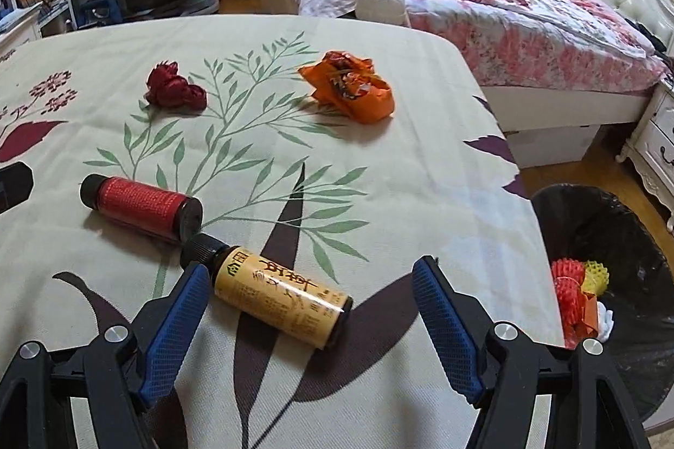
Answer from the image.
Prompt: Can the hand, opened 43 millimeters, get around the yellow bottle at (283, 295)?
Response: yes

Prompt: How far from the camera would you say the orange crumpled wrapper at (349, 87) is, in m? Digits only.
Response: 0.200

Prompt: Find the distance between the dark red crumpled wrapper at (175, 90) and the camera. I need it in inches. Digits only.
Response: 8.4

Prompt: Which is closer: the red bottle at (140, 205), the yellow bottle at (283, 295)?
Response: yellow bottle

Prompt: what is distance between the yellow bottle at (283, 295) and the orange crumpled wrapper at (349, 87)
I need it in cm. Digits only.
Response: 13.6

